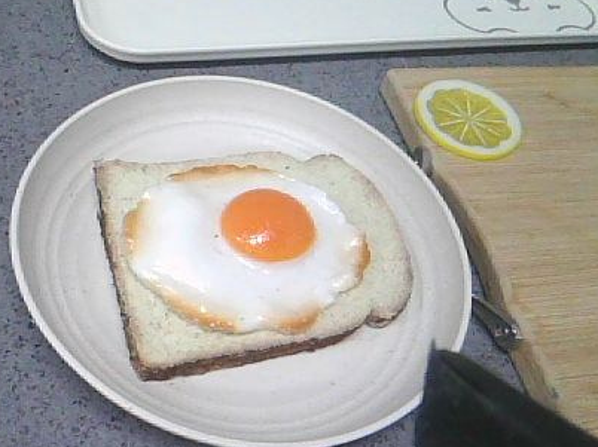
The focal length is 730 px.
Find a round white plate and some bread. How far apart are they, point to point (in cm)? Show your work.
Round white plate: pixel (328, 397), depth ≈ 29.4 cm
Bread: pixel (170, 346), depth ≈ 28.3 cm
Difference across the image ≈ 6.7 cm
Depth difference = 29.4 - 28.3 = 1.1 cm
Total distance = sqrt(difference across the image^2 + depth difference^2) = sqrt(6.7^2 + 1.1^2) = 6.8 cm
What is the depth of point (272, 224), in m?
0.314
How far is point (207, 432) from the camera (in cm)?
26.3
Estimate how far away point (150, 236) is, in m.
0.304
